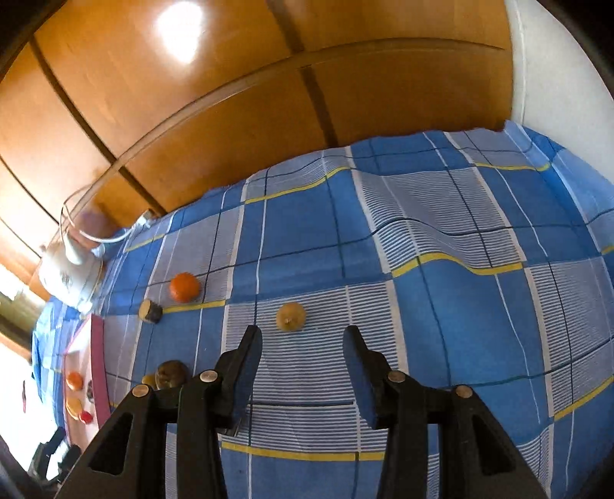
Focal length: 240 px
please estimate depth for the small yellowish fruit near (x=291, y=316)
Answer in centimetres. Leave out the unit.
19.8
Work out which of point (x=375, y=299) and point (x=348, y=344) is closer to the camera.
point (x=348, y=344)
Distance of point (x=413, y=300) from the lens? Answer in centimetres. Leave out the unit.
18.1
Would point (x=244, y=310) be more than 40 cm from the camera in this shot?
Nope.
